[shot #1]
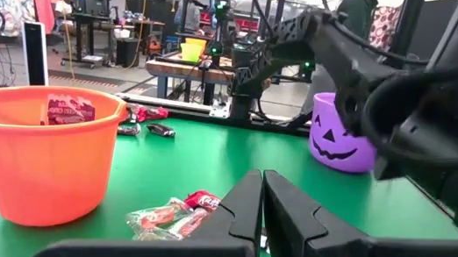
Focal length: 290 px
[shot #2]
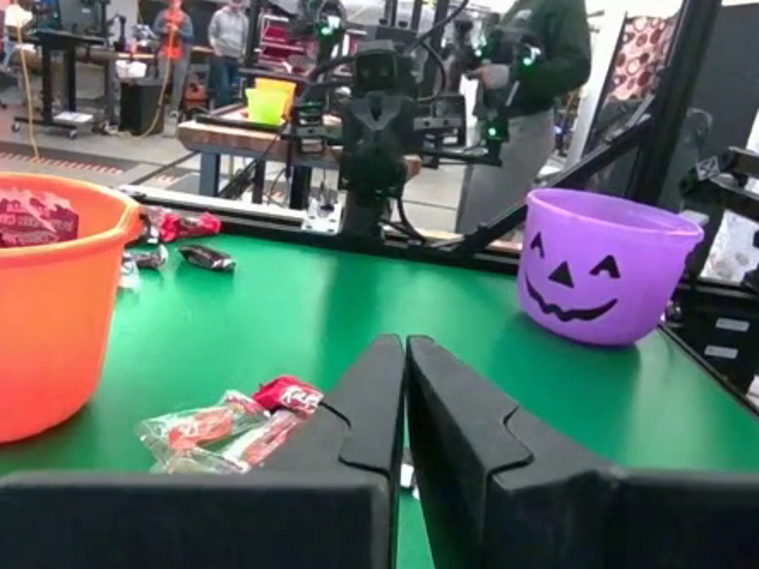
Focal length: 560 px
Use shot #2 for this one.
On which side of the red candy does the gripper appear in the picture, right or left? Right.
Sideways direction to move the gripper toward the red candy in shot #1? Left.
